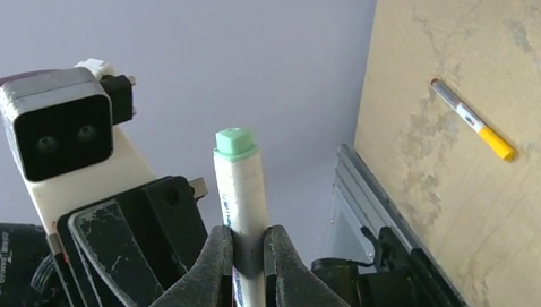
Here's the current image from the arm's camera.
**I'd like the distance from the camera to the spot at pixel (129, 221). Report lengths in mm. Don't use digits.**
two hundred thirteen millimetres

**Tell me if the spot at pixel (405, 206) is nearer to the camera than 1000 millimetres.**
yes

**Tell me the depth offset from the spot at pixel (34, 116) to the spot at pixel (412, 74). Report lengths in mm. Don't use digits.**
three hundred ninety-four millimetres

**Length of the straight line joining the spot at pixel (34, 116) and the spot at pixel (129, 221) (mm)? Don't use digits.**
fifty-nine millimetres

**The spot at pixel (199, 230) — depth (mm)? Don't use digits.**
two hundred twenty-one millimetres

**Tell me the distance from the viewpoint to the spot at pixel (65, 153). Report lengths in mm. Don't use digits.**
two hundred sixteen millimetres

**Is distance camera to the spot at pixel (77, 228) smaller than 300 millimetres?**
yes

